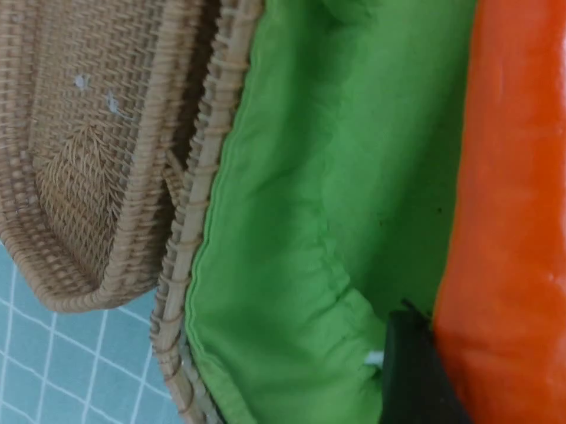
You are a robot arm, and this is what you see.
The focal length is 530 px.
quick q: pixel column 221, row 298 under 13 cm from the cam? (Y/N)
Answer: N
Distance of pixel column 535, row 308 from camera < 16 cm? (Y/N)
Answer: Y
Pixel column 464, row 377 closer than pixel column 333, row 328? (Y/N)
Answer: Y
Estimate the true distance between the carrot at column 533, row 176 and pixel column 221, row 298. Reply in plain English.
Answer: A straight line from the carrot at column 533, row 176 to pixel column 221, row 298 would be 12.2 cm long.
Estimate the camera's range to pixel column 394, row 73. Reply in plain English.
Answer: From the viewpoint of this photo, pixel column 394, row 73 is 20.0 cm away.
